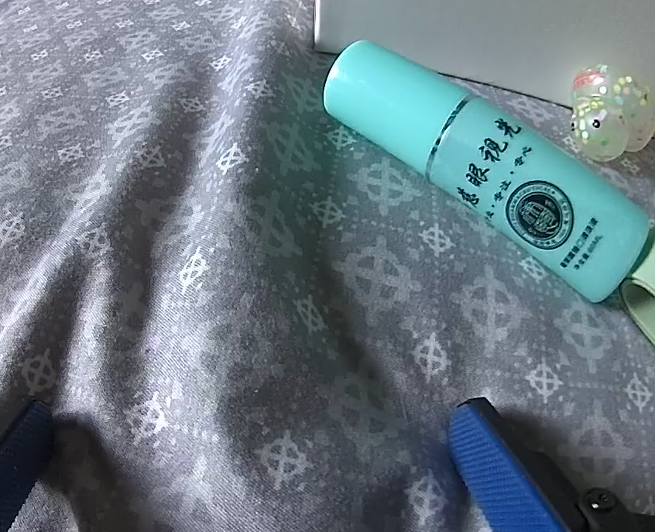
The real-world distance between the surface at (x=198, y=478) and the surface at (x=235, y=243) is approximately 0.062m.
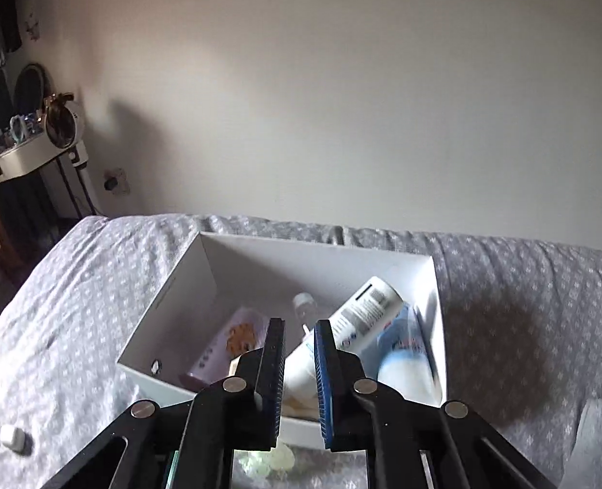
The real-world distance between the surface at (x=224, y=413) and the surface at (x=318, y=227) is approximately 0.502m.
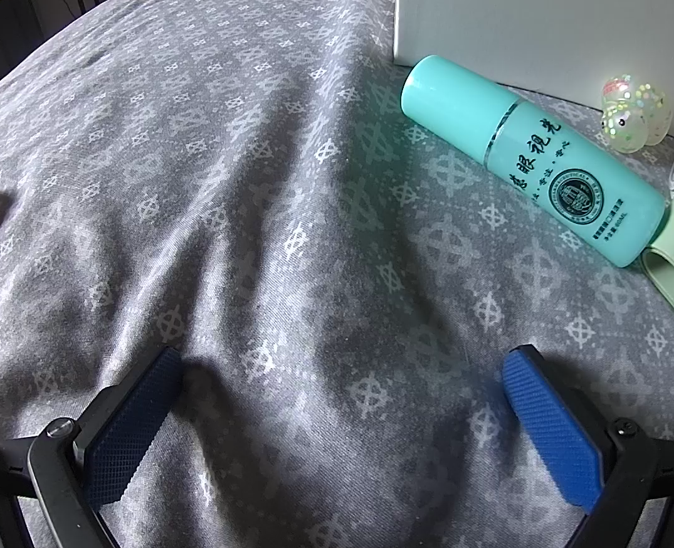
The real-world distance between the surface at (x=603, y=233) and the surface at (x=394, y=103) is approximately 0.117m.
